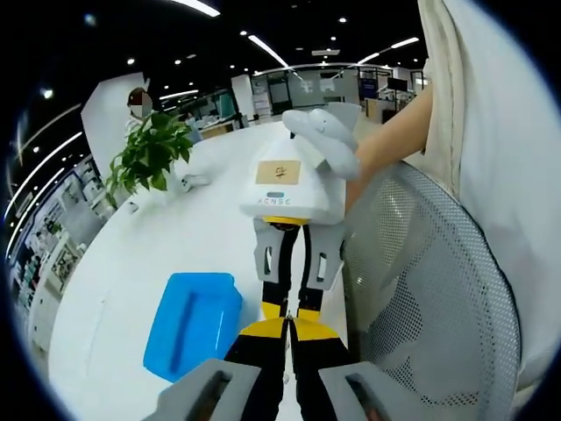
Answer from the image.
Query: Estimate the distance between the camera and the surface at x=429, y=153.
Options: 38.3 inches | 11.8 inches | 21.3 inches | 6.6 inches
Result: 6.6 inches
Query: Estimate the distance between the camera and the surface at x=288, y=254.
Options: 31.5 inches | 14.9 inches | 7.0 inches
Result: 7.0 inches
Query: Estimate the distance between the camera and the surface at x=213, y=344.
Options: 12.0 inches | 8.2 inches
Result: 8.2 inches
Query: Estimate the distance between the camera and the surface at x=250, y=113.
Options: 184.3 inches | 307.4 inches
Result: 184.3 inches
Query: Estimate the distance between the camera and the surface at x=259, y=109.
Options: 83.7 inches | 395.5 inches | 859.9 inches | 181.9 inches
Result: 181.9 inches
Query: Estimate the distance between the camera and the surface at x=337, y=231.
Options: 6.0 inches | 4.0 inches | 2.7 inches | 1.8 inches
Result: 6.0 inches
